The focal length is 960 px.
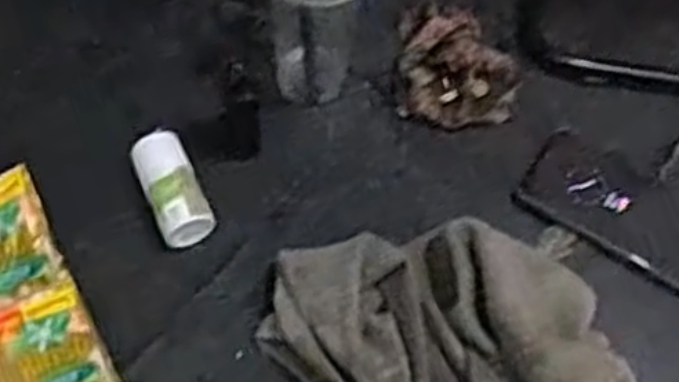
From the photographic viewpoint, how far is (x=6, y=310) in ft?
2.362

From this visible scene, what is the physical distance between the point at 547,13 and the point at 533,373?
376 mm

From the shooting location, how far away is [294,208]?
0.780 metres

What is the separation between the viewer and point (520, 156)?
0.816 meters

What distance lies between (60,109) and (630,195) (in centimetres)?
48.5

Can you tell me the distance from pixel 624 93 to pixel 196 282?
392 mm

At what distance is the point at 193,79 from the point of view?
865 mm

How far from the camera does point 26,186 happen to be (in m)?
0.708

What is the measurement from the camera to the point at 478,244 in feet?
2.355

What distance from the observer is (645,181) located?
0.807 meters

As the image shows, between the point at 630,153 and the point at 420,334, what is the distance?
0.258 metres

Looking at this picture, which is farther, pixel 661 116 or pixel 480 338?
pixel 661 116

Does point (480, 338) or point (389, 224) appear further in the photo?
point (389, 224)

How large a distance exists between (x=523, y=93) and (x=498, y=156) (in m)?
0.064

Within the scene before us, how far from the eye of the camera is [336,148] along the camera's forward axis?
807mm

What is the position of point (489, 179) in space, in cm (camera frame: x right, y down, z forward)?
(12.0, -0.7, 80.6)

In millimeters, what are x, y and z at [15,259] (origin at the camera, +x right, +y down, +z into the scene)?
(-246, 52, 712)

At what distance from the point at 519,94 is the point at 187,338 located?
34.8 cm

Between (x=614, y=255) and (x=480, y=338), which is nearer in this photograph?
(x=480, y=338)

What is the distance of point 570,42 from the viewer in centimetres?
89.7

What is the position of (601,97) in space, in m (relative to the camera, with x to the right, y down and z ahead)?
(0.216, -0.076, 0.843)
